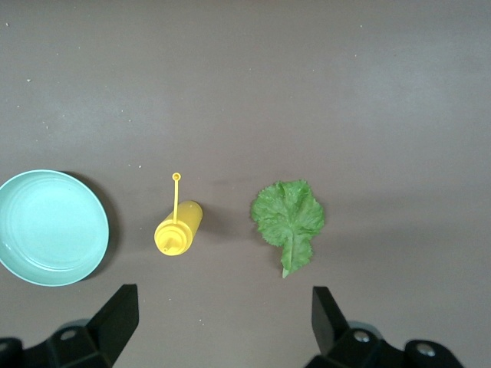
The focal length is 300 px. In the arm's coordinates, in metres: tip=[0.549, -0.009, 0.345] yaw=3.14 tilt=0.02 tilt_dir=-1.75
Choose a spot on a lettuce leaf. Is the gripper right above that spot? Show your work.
Lettuce leaf: pixel (287, 212)
Spot straight below the gripper: (238, 200)
Gap right in the image ≈ 0.081 m
Gap up in the image ≈ -0.020 m
Image right, in the arm's axes = (cos(yaw), sin(yaw)) = (cos(3.14), sin(3.14)) = (-1.000, 0.002)
Image up, in the arm's axes = (-sin(yaw), cos(yaw)) = (-0.002, -1.000)
Move = gap right · image right + gap up · image up = 0.081 · (-1.000, 0.002) + (-0.020) · (-0.002, -1.000) = (-0.081, 0.020) m
Goal = tip + move = (0.549, -0.009) + (-0.081, 0.020) = (0.468, 0.011) m
Distance to move = √((-0.081)² + 0.020²) = 0.083 m
Lined up (within 0.02 m)? 0.083 ≥ 0.02, so no
